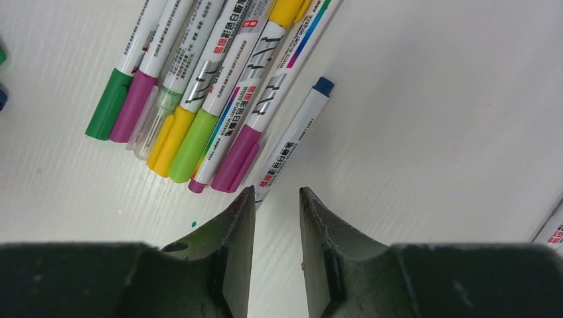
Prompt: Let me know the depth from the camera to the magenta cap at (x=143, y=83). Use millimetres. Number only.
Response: 146

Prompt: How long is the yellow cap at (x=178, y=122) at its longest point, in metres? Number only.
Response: 0.039

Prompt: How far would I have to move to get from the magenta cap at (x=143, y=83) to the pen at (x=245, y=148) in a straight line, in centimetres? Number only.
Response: 6.2

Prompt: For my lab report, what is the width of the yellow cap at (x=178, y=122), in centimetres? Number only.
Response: 1.2

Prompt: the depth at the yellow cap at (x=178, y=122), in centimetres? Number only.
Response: 15.1

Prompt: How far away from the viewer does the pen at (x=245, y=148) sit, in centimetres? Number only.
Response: 15.4

